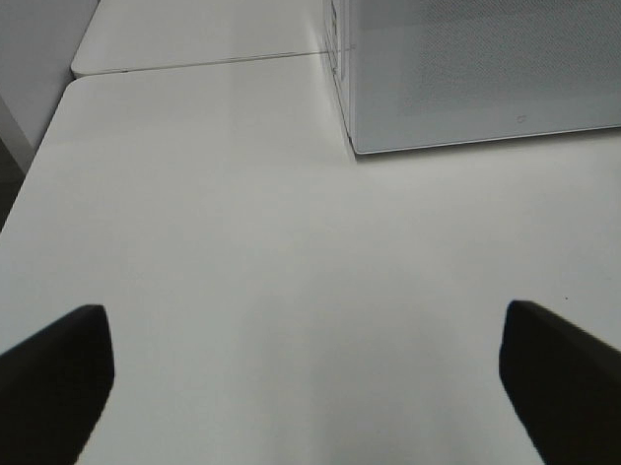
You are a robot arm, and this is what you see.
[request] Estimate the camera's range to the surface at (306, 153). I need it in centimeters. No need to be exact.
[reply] about 54 centimeters
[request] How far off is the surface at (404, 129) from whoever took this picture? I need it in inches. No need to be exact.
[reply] about 19 inches
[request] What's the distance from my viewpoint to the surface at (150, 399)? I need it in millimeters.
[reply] about 370 millimeters
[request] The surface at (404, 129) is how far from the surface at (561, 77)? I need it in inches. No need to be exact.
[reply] about 6 inches
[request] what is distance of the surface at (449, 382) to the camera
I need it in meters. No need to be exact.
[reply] about 0.37 meters
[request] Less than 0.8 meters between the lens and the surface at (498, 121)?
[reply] yes
